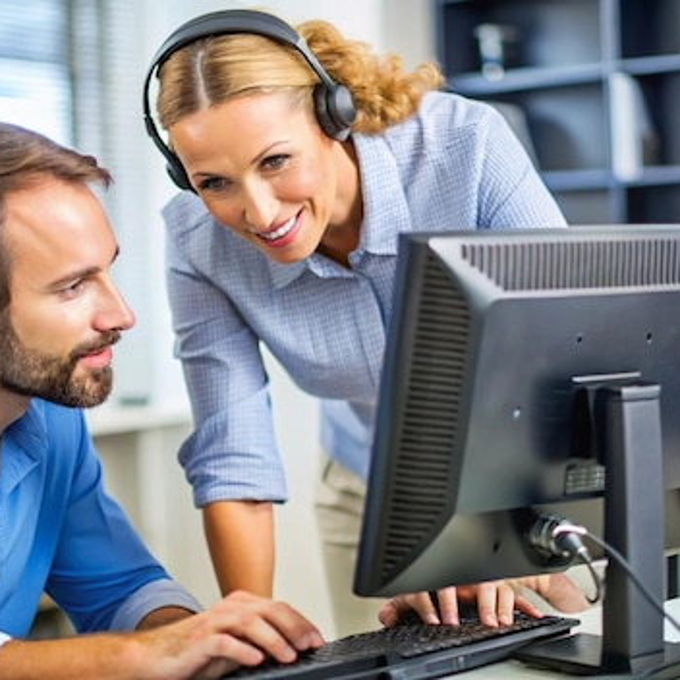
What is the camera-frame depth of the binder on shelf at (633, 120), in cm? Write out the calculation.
Edge pixels: (626, 73), (633, 180)
Real span across the line of sight ≈ 33.8 cm
Apparent span = √((633 - 626)² + (180 - 73)²) = 107 px
Focal length ≈ 1430 px
Depth = focal length × real span / apparent span = 1430 × 33.8 / 107 = 451.7 cm
